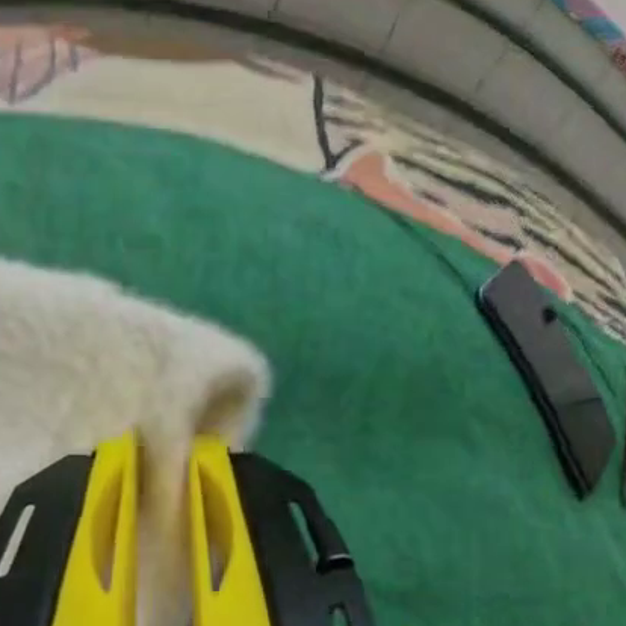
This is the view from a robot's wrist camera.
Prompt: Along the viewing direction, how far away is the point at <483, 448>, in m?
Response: 0.280 m

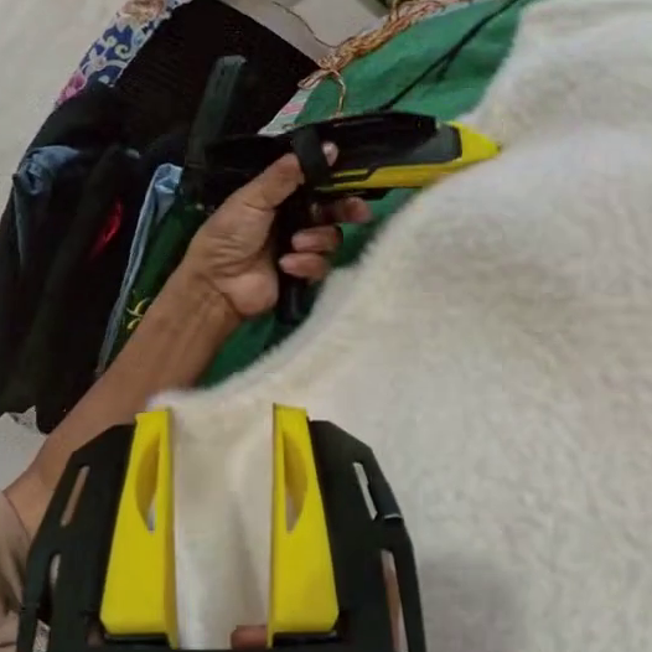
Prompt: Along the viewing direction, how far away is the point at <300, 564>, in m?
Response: 0.061 m

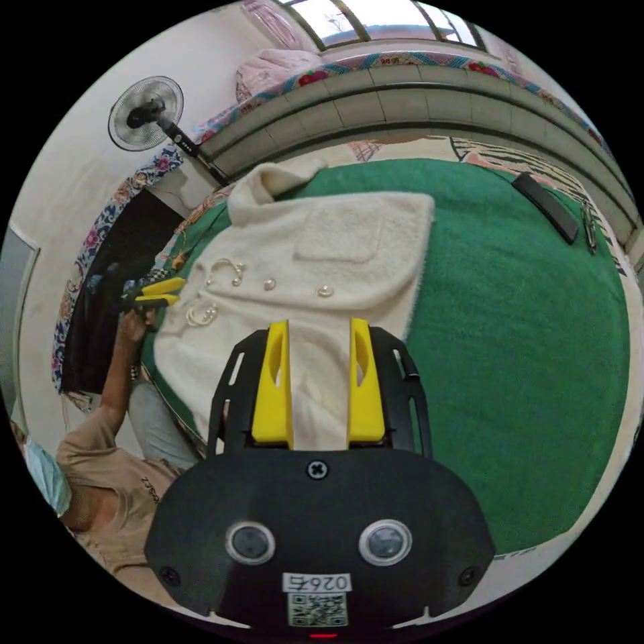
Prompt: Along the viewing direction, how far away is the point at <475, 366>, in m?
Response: 0.190 m

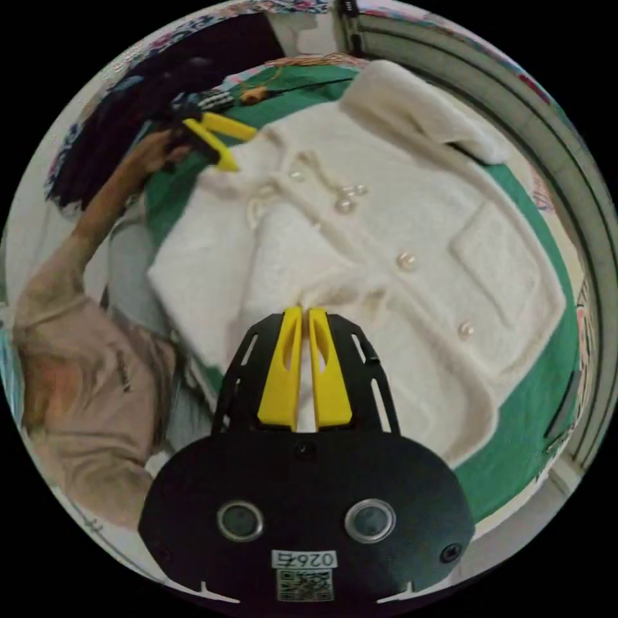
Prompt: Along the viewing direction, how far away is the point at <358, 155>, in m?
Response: 0.250 m

